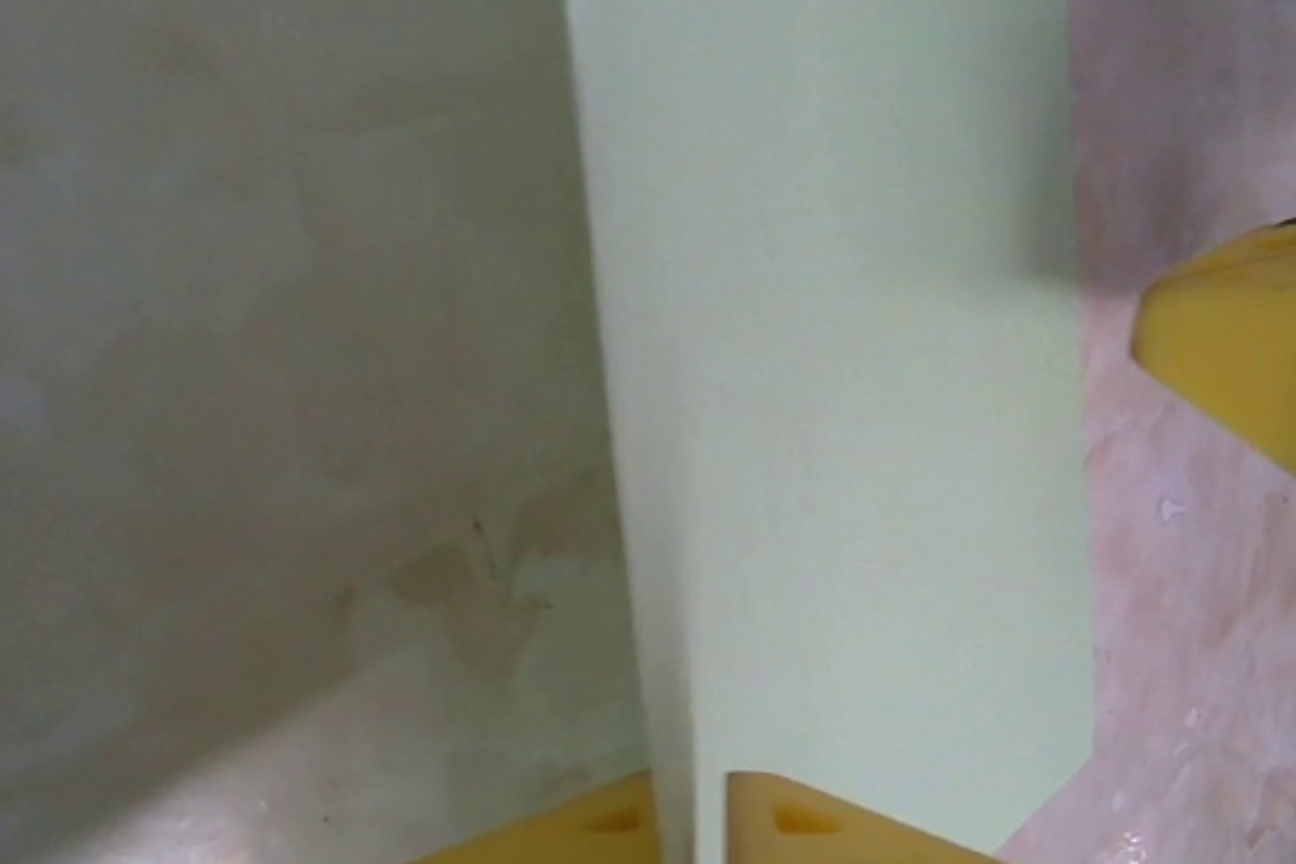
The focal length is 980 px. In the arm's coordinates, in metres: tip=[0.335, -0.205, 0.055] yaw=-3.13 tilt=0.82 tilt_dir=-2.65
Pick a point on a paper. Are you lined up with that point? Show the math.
Paper: pixel (820, 50)
Going straight down, the gripper lands at: (488, 709)
Offset right in the image ≈ 0.058 m
Offset up in the image ≈ 0.091 m
Image right, in the arm's axes = (cos(yaw), sin(yaw)) = (cos(-3.13), sin(-3.13)) = (-1.000, -0.012)
Image up, in the arm's axes = (-sin(yaw), cos(yaw)) = (0.012, -1.000)
Move = offset right · image right + offset up · image up = 0.058 · (-1.000, -0.012) + 0.091 · (0.012, -1.000) = (-0.057, -0.092) m
New position = tip + move = (0.335, -0.205) + (-0.057, -0.092) = (0.278, -0.297) m
Distance to move = √((-0.057)² + (-0.092)²) = 0.108 m
Lined up (within 0.02 m)? 0.108 ≥ 0.02, so no
